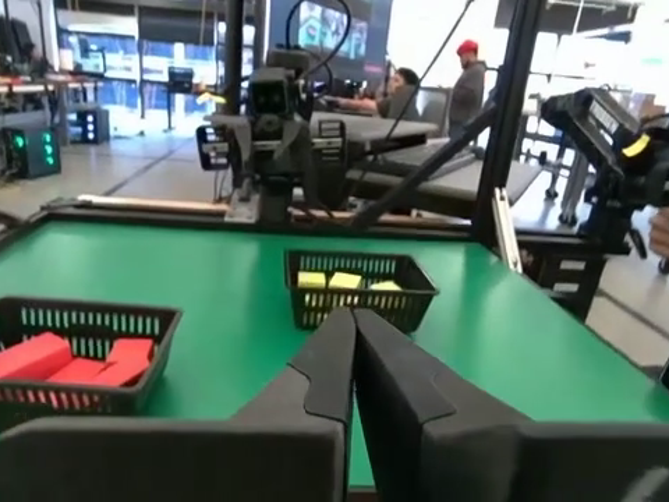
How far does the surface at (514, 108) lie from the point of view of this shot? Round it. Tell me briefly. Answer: The surface at (514, 108) sits 29 inches from the camera.
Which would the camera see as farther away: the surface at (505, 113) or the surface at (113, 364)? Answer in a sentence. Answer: As for the surface at (505, 113) and the surface at (113, 364), the farther away is the surface at (505, 113).
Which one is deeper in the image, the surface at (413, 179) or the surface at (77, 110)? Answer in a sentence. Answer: Between the surface at (413, 179) and the surface at (77, 110), the one that lies farther from the camera is the surface at (77, 110).
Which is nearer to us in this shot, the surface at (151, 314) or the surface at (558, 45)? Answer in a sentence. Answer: Of the surface at (151, 314) and the surface at (558, 45), nearest the camera position is the surface at (151, 314).
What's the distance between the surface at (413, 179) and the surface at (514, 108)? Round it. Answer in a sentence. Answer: The surface at (413, 179) and the surface at (514, 108) are 8 inches apart.
